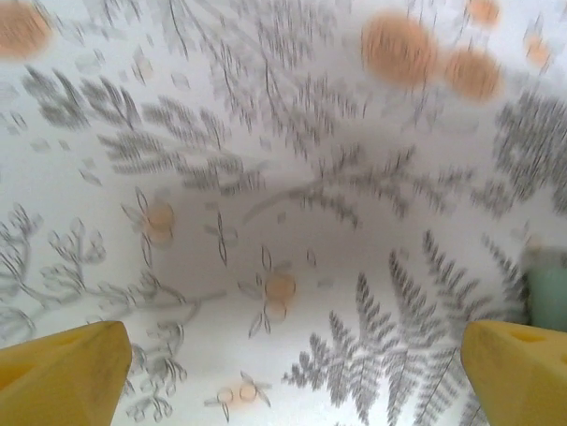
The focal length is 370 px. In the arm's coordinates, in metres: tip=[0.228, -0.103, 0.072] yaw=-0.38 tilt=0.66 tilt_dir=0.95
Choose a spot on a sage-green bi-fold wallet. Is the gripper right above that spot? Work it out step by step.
Sage-green bi-fold wallet: at (564, 294)
Spot straight below the gripper: (281, 310)
Offset right in the image ≈ 0.131 m
Offset up in the image ≈ 0.005 m
Image right, in the arm's axes = (cos(yaw), sin(yaw)) = (cos(-0.38), sin(-0.38)) = (0.929, -0.371)
Image up, in the arm's axes = (-sin(yaw), cos(yaw)) = (0.371, 0.929)
Move = offset right · image right + offset up · image up = 0.131 · (0.929, -0.371) + 0.005 · (0.371, 0.929) = (0.124, -0.044) m
New position = tip + move = (0.228, -0.103) + (0.124, -0.044) = (0.352, -0.147) m
Length of the move = √(0.124² + (-0.044)²) = 0.132 m
Lined up (within 0.02 m)? 0.132 ≥ 0.02, so no
